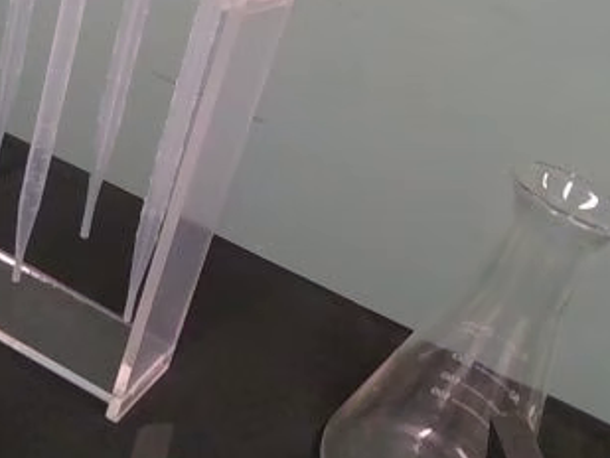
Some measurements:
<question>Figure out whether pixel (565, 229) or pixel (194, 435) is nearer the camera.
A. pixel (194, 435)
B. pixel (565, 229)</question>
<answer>B</answer>
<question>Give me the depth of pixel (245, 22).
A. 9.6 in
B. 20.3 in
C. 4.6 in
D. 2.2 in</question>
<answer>A</answer>
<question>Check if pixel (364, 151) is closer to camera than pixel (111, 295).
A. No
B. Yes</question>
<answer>A</answer>
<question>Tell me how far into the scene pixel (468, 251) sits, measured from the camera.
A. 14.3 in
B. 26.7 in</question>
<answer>B</answer>
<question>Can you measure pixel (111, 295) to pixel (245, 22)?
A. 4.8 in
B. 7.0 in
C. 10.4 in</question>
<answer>B</answer>
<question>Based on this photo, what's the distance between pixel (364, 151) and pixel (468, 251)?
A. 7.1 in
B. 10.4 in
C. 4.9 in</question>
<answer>C</answer>
